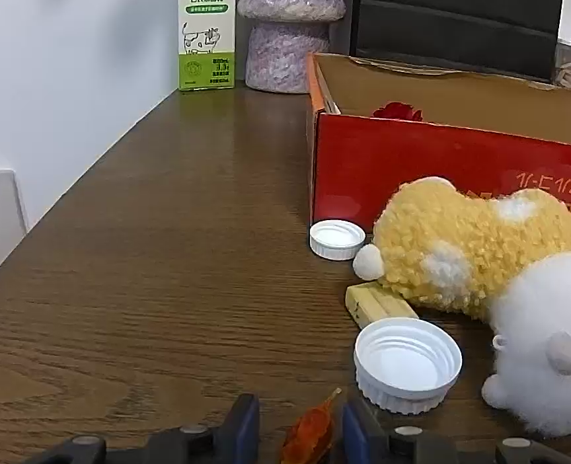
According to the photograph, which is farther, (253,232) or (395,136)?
(253,232)

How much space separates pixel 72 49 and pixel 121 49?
0.087 meters

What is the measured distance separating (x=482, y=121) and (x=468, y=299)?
0.335 m

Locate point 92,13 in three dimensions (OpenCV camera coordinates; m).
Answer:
(-0.296, -0.342, 0.668)

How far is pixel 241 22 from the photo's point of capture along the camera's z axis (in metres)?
0.615

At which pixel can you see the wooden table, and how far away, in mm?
(149, 270), 253 mm

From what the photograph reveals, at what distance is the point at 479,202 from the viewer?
209 mm

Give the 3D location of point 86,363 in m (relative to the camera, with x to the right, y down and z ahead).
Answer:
(-0.084, 0.053, 0.189)

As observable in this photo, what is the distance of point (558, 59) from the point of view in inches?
21.59

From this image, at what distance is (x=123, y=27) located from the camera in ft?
2.228

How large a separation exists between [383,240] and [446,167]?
0.079 meters

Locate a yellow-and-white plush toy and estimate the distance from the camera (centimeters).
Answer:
(499, 283), 19.1 centimeters

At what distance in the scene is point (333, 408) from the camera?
0.173 metres

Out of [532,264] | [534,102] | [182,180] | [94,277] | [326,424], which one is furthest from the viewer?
[534,102]

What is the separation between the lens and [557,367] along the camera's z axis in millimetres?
145

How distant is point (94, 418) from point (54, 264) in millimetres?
119

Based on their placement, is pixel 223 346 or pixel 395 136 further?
pixel 395 136

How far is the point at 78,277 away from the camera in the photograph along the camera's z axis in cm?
24.4

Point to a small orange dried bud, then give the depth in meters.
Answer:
(308,436), 0.149 meters

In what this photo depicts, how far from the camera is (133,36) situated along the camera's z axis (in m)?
0.686

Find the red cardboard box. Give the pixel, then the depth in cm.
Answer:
(505, 177), 26.4 cm

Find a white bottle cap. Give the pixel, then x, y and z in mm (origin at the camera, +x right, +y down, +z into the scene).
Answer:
(408, 363), at (45, 48, 173)
